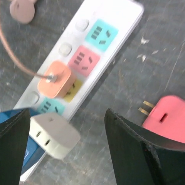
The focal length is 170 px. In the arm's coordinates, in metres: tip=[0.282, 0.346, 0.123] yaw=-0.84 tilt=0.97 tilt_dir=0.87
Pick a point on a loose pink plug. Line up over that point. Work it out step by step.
Loose pink plug: pixel (174, 117)
Where the gripper would land: (82, 108)
Gap right in the picture ≈ 0.123 m
Gap up in the picture ≈ -0.011 m
Picture right, in the arm's axes = (cos(yaw), sin(yaw)) = (cos(-0.84), sin(-0.84)) = (0.667, -0.745)
Picture up, in the arm's axes = (-sin(yaw), cos(yaw)) = (0.745, 0.667)
Move = gap right × picture right + gap up × picture up = 0.123 × (0.667, -0.745) + (-0.011) × (0.745, 0.667) = (0.074, -0.099) m
New position = tip + move = (0.282, 0.346) + (0.074, -0.099) = (0.356, 0.247) m
Length of the move = √(0.074² + (-0.099)²) = 0.124 m
Already lined up (within 0.02 m)? 0.124 ≥ 0.02, so no
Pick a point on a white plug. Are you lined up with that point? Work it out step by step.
White plug: pixel (54, 135)
Where the gripper would land: (82, 108)
Gap right in the picture ≈ -0.018 m
Gap up in the picture ≈ -0.025 m
Picture right, in the arm's axes = (cos(yaw), sin(yaw)) = (cos(-0.84), sin(-0.84)) = (0.667, -0.745)
Picture up, in the arm's axes = (-sin(yaw), cos(yaw)) = (0.745, 0.667)
Move = gap right × picture right + gap up × picture up = -0.018 × (0.667, -0.745) + (-0.025) × (0.745, 0.667) = (-0.031, -0.003) m
New position = tip + move = (0.282, 0.346) + (-0.031, -0.003) = (0.251, 0.343) m
Length of the move = √((-0.031)² + (-0.003)²) = 0.031 m
Lined up (within 0.02 m)? 0.031 ≥ 0.02, so no
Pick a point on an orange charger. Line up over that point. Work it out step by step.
Orange charger: pixel (54, 81)
Where the gripper would land: (82, 108)
Gap right in the picture ≈ -0.021 m
Gap up in the picture ≈ 0.034 m
Picture right, in the arm's axes = (cos(yaw), sin(yaw)) = (cos(-0.84), sin(-0.84)) = (0.667, -0.745)
Picture up, in the arm's axes = (-sin(yaw), cos(yaw)) = (0.745, 0.667)
Move = gap right × picture right + gap up × picture up = -0.021 × (0.667, -0.745) + 0.034 × (0.745, 0.667) = (0.011, 0.038) m
New position = tip + move = (0.282, 0.346) + (0.011, 0.038) = (0.293, 0.384) m
Length of the move = √(0.011² + 0.038²) = 0.040 m
Already lined up (within 0.02 m)? 0.040 ≥ 0.02, so no
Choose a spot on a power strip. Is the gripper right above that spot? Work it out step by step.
Power strip: pixel (122, 15)
Where the gripper would land: (82, 108)
Gap right in the picture ≈ 0.058 m
Gap up in the picture ≈ 0.124 m
Picture right, in the arm's axes = (cos(yaw), sin(yaw)) = (cos(-0.84), sin(-0.84)) = (0.667, -0.745)
Picture up, in the arm's axes = (-sin(yaw), cos(yaw)) = (0.745, 0.667)
Move = gap right × picture right + gap up × picture up = 0.058 × (0.667, -0.745) + 0.124 × (0.745, 0.667) = (0.131, 0.039) m
New position = tip + move = (0.282, 0.346) + (0.131, 0.039) = (0.413, 0.385) m
Length of the move = √(0.131² + 0.039²) = 0.137 m
Lined up (within 0.02 m)? 0.137 ≥ 0.02, so no
